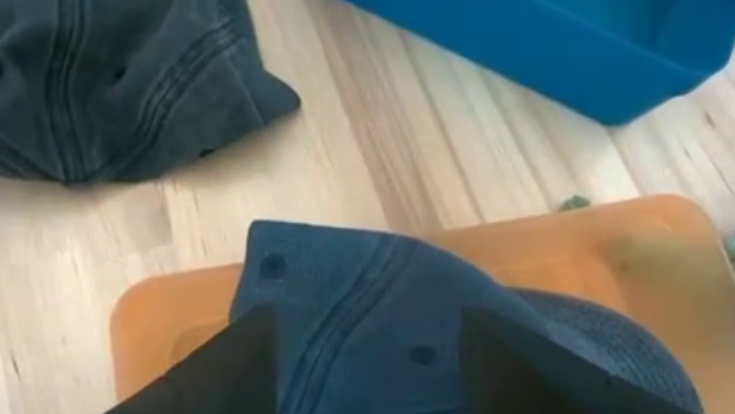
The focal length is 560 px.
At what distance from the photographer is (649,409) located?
6.8 centimetres

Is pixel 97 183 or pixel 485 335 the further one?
pixel 97 183

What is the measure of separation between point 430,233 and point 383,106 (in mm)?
80

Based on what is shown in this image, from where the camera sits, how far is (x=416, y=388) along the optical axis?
201 millimetres

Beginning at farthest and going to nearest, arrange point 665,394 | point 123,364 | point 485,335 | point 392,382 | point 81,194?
1. point 81,194
2. point 123,364
3. point 665,394
4. point 392,382
5. point 485,335

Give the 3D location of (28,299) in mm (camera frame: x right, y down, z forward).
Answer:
(-167, 45, 260)

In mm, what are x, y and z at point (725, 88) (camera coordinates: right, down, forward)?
(221, -73, 366)

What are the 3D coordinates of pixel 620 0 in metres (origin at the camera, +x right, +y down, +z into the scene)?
(0.163, -0.133, 0.381)

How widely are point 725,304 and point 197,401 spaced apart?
25.3 cm

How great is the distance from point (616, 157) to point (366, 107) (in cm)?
14.8

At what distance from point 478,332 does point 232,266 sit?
204 mm

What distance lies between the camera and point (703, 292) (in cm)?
25.5

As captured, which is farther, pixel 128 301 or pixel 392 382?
pixel 128 301

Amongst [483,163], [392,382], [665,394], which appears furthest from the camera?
[483,163]

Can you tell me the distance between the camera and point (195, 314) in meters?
0.27

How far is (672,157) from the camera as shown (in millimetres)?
342

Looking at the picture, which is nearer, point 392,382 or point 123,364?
point 392,382

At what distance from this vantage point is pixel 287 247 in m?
0.19

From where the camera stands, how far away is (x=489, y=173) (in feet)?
1.05

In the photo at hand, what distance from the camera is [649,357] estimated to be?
0.24 m

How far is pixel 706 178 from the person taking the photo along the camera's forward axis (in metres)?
0.34

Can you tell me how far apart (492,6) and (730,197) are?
0.18m
